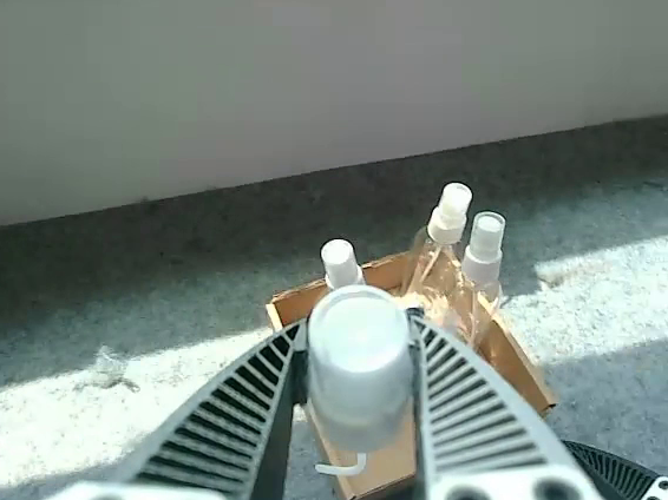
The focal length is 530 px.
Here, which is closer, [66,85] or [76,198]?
[66,85]

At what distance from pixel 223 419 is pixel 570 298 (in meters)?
0.403

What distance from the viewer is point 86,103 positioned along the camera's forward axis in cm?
41.3

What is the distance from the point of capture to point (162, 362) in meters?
0.407

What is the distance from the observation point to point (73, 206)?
0.489 meters

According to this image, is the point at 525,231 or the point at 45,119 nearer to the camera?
the point at 45,119

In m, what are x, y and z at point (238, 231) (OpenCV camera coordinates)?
(-0.086, -0.016, 0.482)

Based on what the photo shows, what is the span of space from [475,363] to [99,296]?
15.74 inches

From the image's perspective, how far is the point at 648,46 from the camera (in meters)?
0.503

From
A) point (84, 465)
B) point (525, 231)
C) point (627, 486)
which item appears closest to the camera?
point (627, 486)

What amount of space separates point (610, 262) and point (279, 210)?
0.979 feet

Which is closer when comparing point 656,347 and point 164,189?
point 656,347

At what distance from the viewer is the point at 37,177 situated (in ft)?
1.495

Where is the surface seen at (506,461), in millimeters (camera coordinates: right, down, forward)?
(27, 33, 83)

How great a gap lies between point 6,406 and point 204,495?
38.6cm

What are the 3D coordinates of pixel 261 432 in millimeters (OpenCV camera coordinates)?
(-13, 32, 95)

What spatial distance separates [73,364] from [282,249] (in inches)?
7.27

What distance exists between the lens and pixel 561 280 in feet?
1.474

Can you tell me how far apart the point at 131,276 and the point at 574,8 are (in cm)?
43.7

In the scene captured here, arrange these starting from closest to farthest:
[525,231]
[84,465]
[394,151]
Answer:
[84,465] < [525,231] < [394,151]

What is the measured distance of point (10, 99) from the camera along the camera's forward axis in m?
0.397

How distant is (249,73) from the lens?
1.400 feet

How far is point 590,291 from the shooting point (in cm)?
44.2
